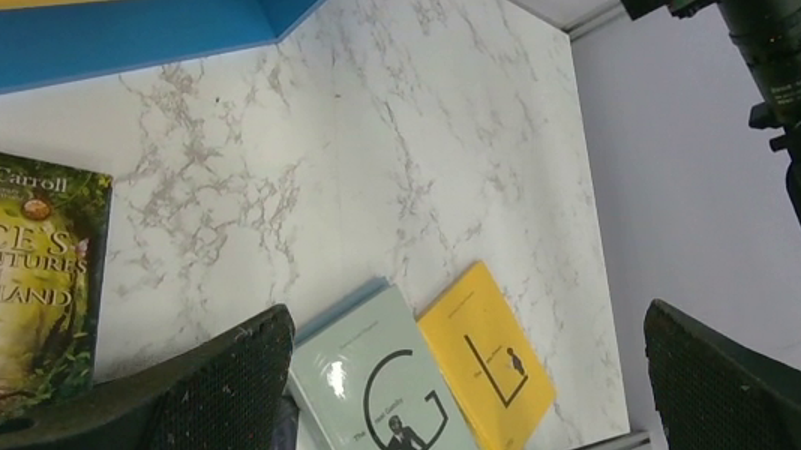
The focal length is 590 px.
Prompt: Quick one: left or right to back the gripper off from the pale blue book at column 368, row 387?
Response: Right

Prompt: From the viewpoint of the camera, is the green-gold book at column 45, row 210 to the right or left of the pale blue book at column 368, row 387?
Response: Left

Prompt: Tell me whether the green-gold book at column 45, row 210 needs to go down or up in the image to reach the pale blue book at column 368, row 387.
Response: Down

